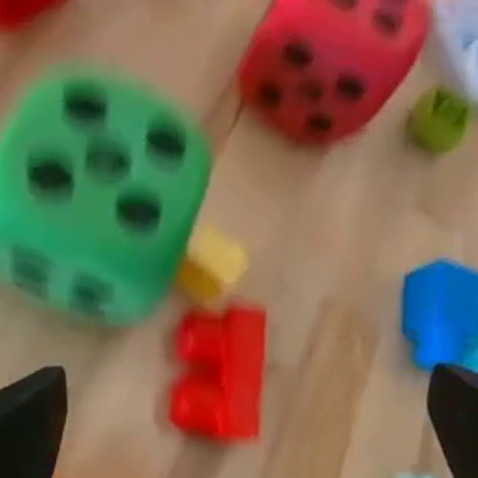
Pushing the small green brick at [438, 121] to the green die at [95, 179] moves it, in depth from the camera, closer
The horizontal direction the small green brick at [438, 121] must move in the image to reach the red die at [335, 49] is left.
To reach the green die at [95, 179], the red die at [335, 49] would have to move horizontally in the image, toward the left.
